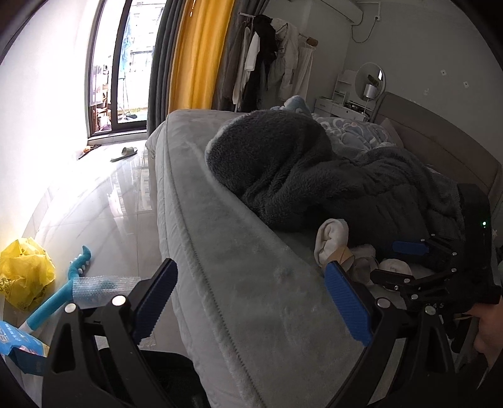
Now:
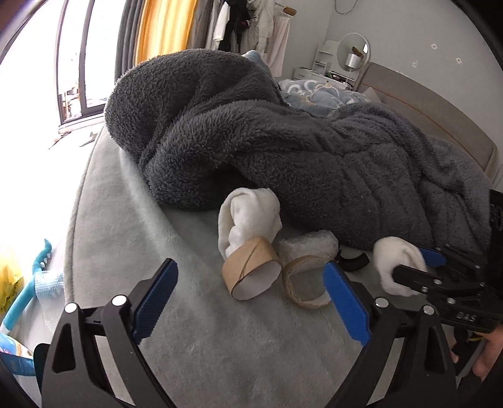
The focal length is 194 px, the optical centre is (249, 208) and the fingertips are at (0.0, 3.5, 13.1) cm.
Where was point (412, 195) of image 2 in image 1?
[419, 220]
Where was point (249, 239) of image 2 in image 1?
[340, 246]
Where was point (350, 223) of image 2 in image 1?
[381, 239]
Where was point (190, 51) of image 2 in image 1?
[282, 113]
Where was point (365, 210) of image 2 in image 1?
[389, 231]
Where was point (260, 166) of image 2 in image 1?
[340, 206]
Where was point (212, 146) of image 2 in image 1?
[318, 193]
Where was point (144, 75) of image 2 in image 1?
[255, 129]
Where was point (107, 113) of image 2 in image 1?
[216, 151]
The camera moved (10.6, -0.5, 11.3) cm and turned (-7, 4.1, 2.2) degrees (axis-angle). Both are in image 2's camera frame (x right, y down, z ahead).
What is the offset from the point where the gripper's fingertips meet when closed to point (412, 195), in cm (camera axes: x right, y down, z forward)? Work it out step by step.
In image 1: (419, 220)
Lens distortion: too large to triangulate
Estimated depth ≈ 21.2 cm
Right of the camera ≈ 24.3 cm
Down from the camera ≈ -1.9 cm
From the fingertips = (right, down, depth) − fingertips = (24.3, -1.9, 21.2) − (0.0, 3.5, 13.1) = (24.3, -5.4, 8.1) cm
Between the fingers? no
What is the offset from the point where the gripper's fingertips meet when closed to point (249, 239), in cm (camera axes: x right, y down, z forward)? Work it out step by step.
In image 1: (340, 246)
Lens distortion: too large to triangulate
Estimated depth ≈ 13.7 cm
Right of the camera = (x − centre x) × depth ÷ focal length = (249 − 249) × 13.7 ÷ 194 = 0.0 cm
Down from the camera = (y − centre y) × depth ÷ focal length = (239 − 208) × 13.7 ÷ 194 = 2.2 cm
From the fingertips = (right, down, depth) − fingertips = (0.0, 2.2, 13.7) − (0.0, 3.5, 13.1) = (0.0, -1.3, 0.6) cm
Between the fingers? maybe
